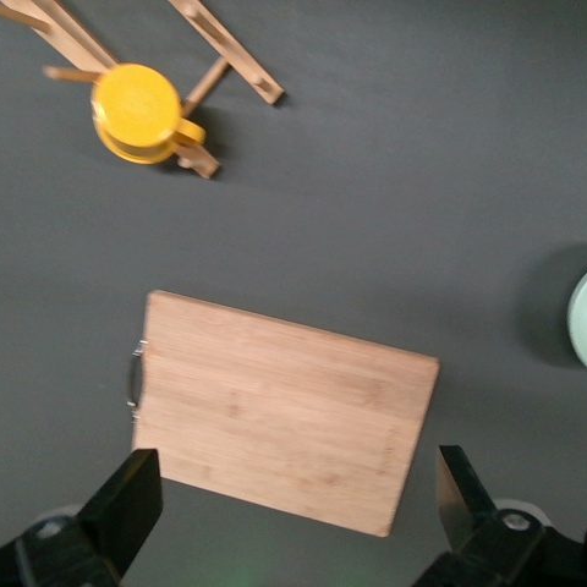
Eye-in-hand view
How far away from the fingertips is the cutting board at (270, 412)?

Roughly 40.0 centimetres.

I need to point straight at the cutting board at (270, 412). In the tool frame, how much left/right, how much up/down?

Left by 6.0 centimetres and down by 10.5 centimetres.

